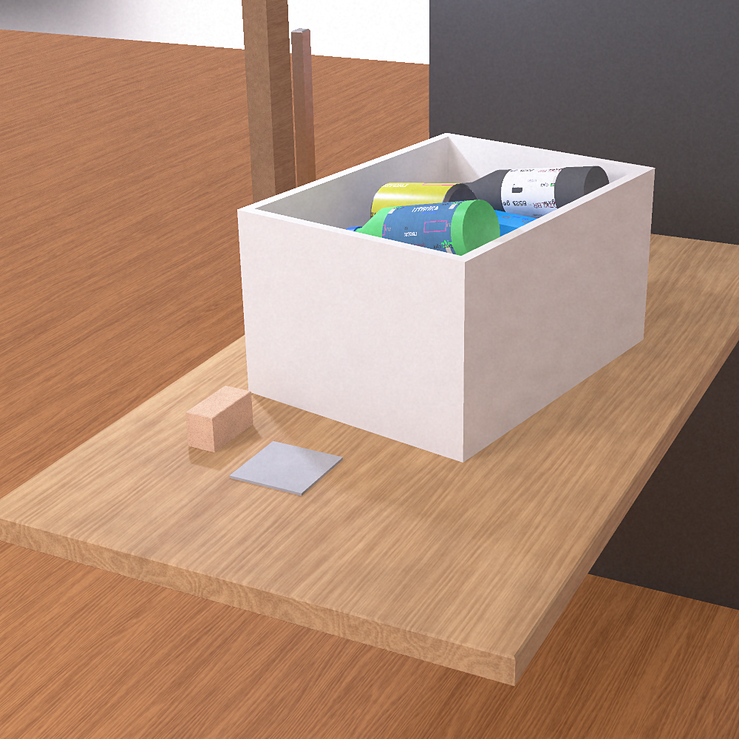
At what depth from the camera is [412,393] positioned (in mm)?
1424

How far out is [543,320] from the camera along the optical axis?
147.9 cm

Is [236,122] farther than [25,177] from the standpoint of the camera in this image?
Yes

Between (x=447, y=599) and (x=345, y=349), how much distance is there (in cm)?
36.8

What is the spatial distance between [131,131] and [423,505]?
418.2 centimetres

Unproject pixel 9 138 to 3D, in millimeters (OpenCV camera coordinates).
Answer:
(-1374, -881, 5197)

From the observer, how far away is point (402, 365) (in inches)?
55.88

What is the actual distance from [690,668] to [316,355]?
957 millimetres

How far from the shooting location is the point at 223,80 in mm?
6073

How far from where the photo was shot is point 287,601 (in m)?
1.197

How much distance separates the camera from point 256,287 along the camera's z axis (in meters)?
1.515

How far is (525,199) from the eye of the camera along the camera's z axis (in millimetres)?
1626

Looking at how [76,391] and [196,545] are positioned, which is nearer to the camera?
[196,545]

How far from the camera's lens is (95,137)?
5191mm

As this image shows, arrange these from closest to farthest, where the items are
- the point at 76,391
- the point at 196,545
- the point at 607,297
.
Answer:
the point at 196,545, the point at 607,297, the point at 76,391

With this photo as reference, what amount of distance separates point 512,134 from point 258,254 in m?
0.746

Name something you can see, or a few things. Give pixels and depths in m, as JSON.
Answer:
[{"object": "box", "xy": [219, 418], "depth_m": 1.439}, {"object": "bottle", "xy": [537, 188], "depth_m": 1.613}]

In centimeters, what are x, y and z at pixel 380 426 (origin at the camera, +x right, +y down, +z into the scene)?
(1.2, 6.2, 146.9)
